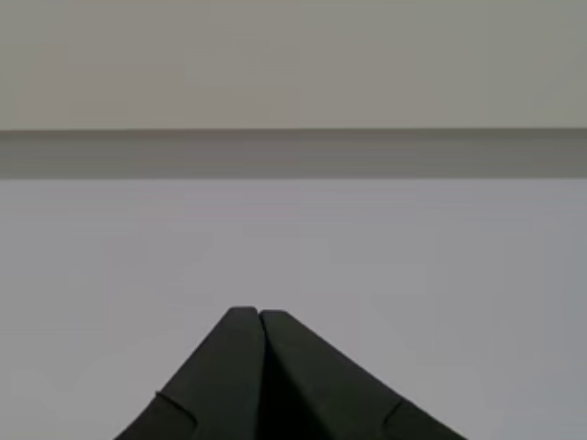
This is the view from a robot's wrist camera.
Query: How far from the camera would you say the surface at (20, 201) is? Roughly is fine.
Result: 563 millimeters
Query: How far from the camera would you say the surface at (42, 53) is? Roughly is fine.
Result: 491 millimeters
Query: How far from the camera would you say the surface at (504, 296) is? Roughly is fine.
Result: 625 millimeters
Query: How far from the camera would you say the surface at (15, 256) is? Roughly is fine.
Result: 578 millimeters
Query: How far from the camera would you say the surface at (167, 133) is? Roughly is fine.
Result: 553 millimeters
